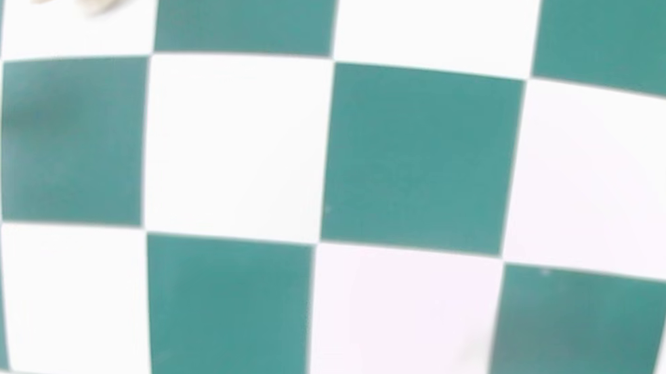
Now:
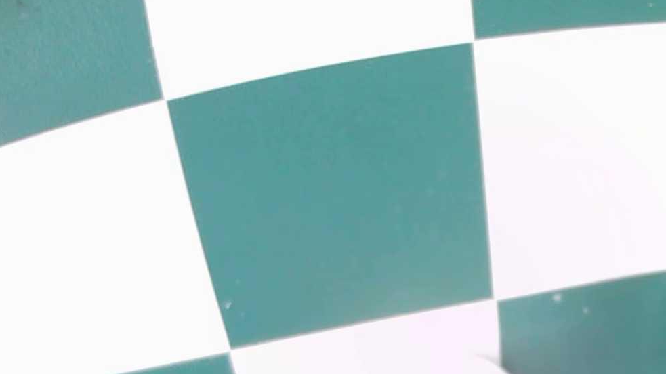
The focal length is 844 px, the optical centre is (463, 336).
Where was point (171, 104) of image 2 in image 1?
[336, 64]
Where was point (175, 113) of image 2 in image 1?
[337, 70]
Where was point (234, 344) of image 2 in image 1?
[321, 239]
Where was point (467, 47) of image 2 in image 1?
[523, 82]
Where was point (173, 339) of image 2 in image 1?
[282, 223]
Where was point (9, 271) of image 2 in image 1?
[190, 139]
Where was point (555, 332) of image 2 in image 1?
[538, 298]
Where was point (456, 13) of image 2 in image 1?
[521, 55]
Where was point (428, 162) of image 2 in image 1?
[481, 150]
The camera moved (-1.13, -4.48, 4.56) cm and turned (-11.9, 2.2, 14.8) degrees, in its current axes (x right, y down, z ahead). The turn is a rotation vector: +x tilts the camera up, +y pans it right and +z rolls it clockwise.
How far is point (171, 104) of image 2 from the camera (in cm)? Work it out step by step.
In image 1: (336, 64)
Lens distortion: too large to triangulate
Depth by eye ≈ 8.9 cm
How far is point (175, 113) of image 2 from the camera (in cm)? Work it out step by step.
In image 1: (337, 70)
Lens distortion: too large to triangulate
Depth by eye ≈ 9.0 cm
